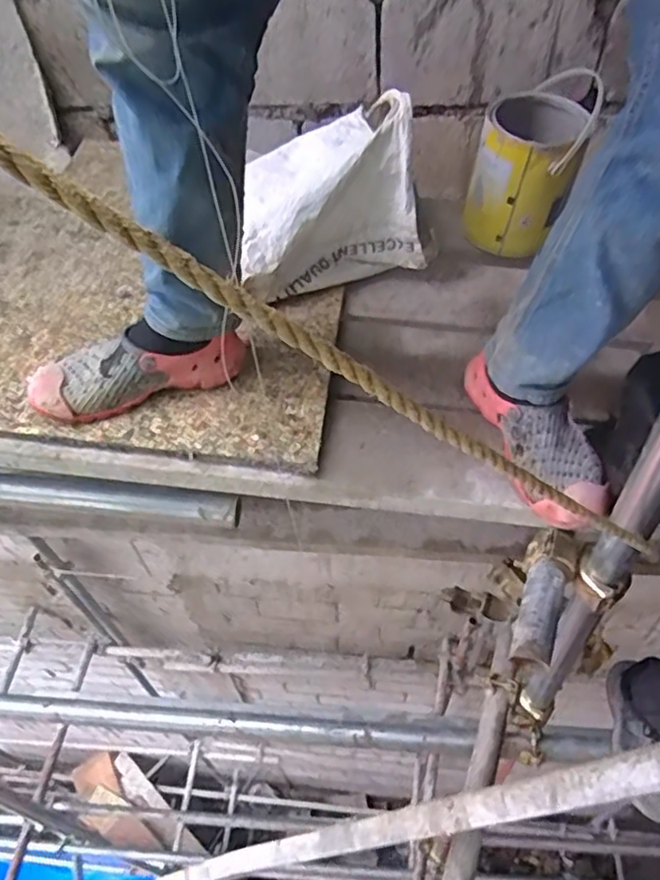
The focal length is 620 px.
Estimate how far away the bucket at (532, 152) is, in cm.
102.9
